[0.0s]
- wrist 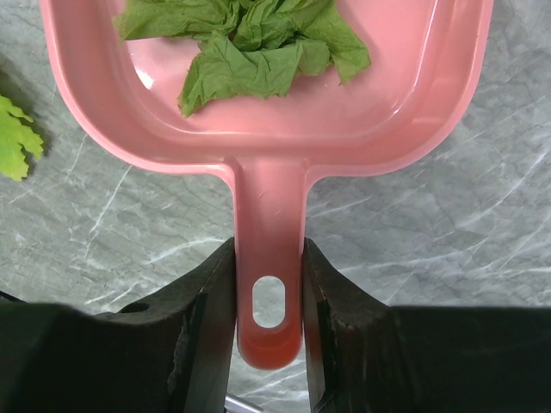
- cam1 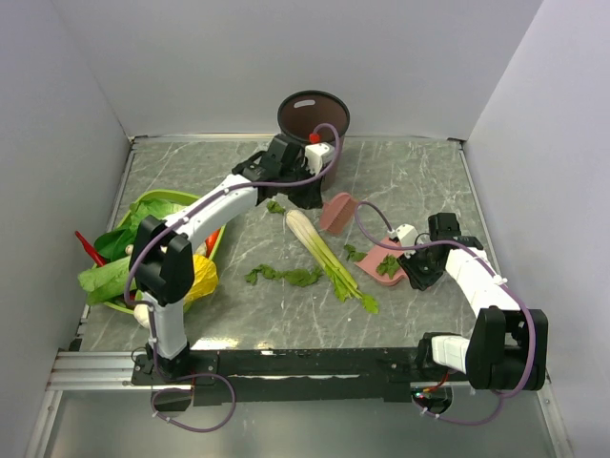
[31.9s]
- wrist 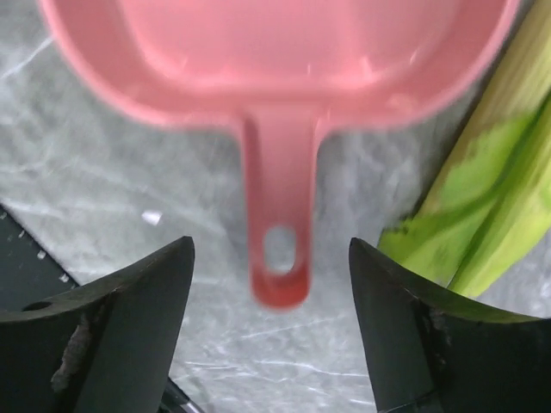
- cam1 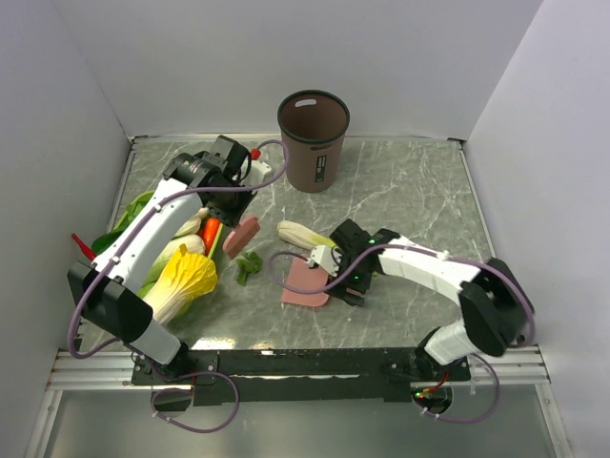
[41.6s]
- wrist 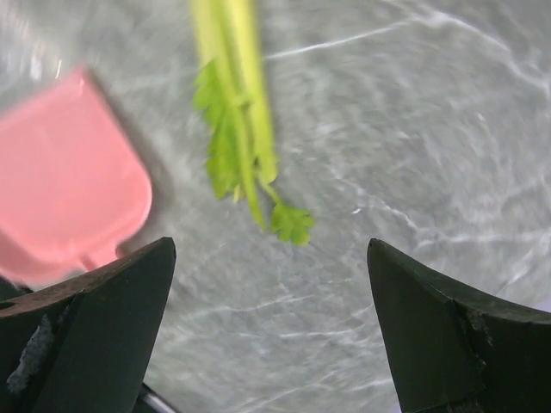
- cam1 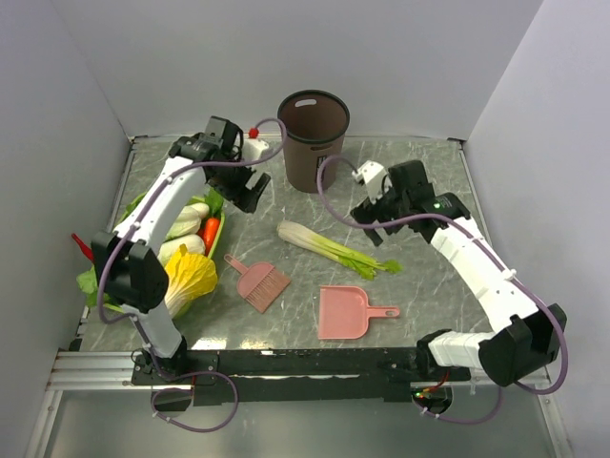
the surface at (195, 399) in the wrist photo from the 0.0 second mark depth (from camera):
75mm
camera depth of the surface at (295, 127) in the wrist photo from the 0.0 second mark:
143mm
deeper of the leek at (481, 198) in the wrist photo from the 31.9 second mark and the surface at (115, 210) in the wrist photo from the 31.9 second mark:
the surface at (115, 210) in the wrist photo from the 31.9 second mark
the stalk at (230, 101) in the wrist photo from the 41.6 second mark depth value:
250mm
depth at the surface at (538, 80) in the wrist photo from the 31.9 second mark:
114mm
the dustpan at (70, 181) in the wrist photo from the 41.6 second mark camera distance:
277mm
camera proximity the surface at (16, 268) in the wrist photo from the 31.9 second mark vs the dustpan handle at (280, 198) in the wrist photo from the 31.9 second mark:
the dustpan handle at (280, 198) in the wrist photo from the 31.9 second mark
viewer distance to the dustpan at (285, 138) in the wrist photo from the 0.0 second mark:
143mm
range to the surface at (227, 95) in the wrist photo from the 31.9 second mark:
135mm
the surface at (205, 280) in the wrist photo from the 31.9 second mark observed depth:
208mm
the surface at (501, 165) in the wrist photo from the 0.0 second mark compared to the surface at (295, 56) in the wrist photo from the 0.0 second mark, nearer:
the surface at (295, 56) in the wrist photo from the 0.0 second mark
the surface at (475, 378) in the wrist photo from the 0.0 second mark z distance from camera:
29mm
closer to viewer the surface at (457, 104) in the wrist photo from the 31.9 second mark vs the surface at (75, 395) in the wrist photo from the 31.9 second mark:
the surface at (75, 395) in the wrist photo from the 31.9 second mark
